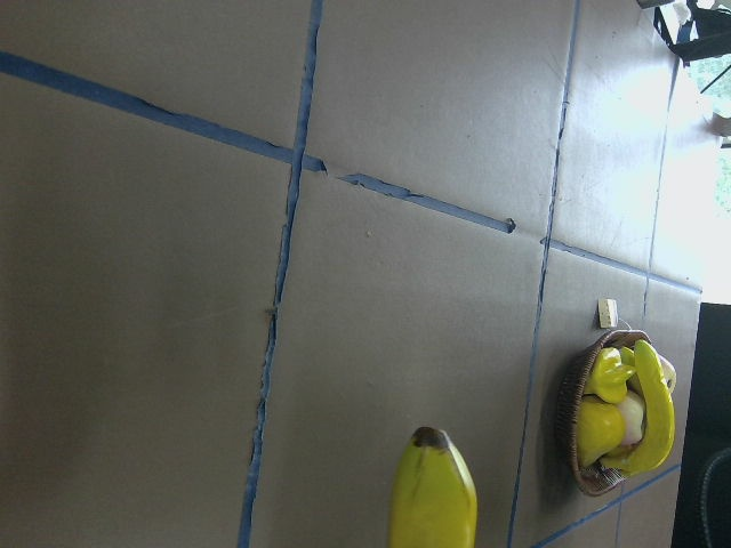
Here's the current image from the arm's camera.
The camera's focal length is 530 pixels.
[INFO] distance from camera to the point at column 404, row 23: 0.44 m
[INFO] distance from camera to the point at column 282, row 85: 0.36 m
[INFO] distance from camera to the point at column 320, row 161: 0.39 m
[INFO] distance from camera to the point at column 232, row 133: 0.34 m
